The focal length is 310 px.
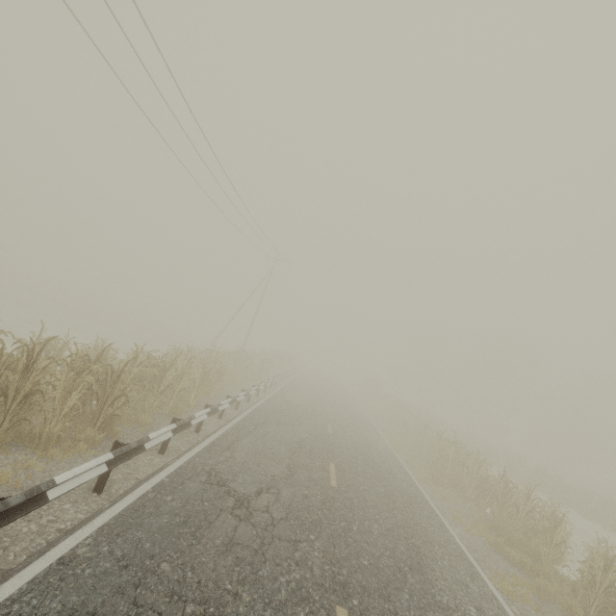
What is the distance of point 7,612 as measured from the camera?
2.92 meters

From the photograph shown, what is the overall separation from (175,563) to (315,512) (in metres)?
3.34

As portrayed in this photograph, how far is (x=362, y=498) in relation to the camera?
8336 millimetres

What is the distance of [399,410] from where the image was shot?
2717cm

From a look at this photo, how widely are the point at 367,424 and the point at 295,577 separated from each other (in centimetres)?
1675

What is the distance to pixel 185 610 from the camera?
3500 millimetres

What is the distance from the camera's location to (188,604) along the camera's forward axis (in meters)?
3.58

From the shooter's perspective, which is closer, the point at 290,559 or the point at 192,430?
the point at 290,559

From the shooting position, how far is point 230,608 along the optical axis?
12.2ft

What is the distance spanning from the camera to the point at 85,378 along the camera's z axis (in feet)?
20.9

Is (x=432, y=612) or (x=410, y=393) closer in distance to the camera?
(x=432, y=612)

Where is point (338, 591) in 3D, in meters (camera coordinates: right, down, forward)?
(0.45, 4.25, 4.62)

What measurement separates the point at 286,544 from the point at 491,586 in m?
4.95

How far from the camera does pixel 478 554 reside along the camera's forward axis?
8.27 meters

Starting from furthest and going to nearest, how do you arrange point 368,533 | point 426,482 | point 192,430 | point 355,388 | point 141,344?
point 355,388 > point 141,344 > point 426,482 > point 192,430 > point 368,533

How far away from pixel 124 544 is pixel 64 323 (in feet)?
71.4

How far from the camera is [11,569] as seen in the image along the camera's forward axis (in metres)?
3.43

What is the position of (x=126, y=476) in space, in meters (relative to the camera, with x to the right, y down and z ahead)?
(-3.45, 3.21, 5.85)

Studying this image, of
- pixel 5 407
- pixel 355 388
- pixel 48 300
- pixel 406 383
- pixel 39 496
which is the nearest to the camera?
pixel 39 496

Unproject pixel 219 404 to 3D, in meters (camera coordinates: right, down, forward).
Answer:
(-2.72, 2.99, 9.51)

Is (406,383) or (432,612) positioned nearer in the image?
(432,612)
